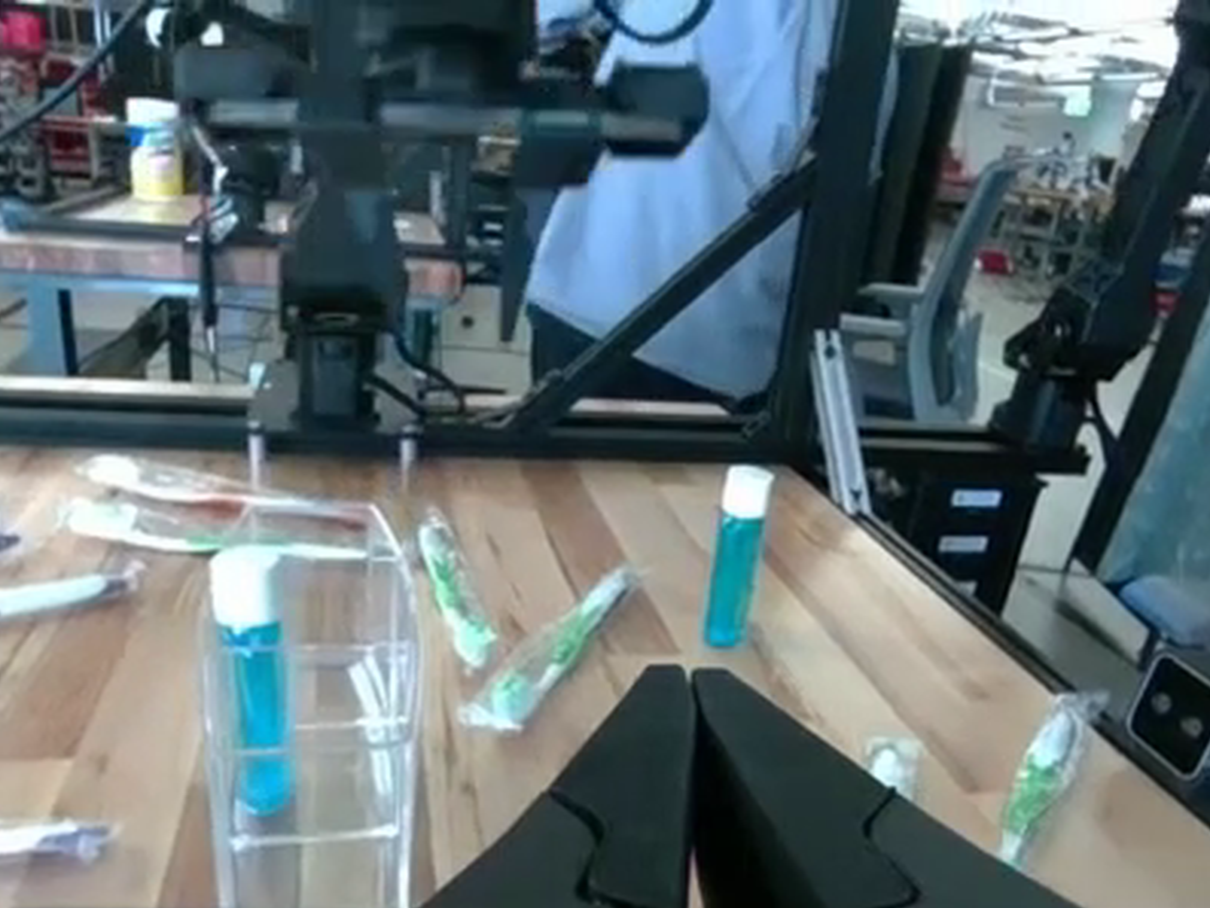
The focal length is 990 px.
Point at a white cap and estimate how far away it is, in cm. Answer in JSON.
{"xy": [239, 565], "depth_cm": 35.9}
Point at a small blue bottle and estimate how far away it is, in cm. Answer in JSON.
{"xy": [748, 492], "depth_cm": 52.1}
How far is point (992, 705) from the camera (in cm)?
54.2
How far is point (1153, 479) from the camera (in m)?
2.556
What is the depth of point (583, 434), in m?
0.858
